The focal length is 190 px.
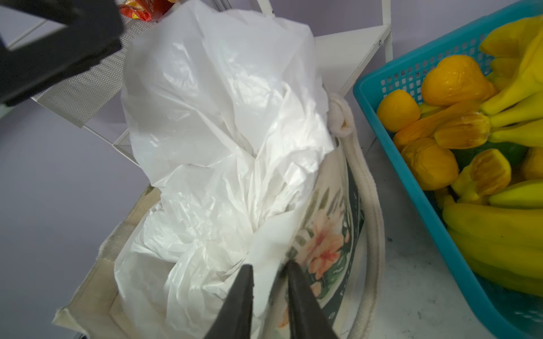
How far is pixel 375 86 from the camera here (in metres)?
0.336

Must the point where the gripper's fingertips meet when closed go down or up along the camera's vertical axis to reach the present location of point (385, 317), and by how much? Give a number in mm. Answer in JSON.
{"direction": "down", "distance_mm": 129}

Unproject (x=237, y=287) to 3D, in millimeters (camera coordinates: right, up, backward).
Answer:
(-12, -46, -75)

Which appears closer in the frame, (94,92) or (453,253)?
(453,253)

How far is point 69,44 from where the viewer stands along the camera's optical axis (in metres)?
0.076

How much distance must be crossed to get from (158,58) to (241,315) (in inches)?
5.90

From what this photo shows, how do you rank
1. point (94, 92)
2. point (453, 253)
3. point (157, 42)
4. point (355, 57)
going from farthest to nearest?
point (94, 92)
point (355, 57)
point (453, 253)
point (157, 42)

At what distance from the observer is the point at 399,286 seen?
9.68 inches

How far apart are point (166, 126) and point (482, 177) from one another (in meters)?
0.292

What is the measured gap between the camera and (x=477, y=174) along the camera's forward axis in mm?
187

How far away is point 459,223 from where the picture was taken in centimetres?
19.4

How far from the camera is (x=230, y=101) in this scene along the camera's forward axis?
0.132 metres

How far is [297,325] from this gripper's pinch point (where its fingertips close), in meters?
0.031

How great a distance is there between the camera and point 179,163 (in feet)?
0.562

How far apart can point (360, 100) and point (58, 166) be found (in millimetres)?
616

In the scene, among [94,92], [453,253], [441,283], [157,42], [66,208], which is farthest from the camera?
[66,208]

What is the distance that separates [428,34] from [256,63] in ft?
1.519

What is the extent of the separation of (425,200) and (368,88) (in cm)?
21.4

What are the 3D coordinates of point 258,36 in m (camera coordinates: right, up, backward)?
(-0.005, 0.064, -0.102)

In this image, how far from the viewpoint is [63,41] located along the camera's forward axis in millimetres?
75

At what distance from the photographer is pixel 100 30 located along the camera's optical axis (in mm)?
81

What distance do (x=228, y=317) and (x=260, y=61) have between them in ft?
0.349

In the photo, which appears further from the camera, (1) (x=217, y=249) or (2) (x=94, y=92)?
(2) (x=94, y=92)

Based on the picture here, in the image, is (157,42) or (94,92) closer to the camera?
(157,42)

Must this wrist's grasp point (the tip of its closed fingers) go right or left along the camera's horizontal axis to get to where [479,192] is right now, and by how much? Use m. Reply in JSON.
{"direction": "right", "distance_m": 0.208}

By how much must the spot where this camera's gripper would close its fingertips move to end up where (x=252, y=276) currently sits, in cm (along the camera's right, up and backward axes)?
(-0.6, 0.2, 0.8)

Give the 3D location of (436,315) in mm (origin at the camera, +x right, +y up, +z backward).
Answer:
(193, -163, -218)
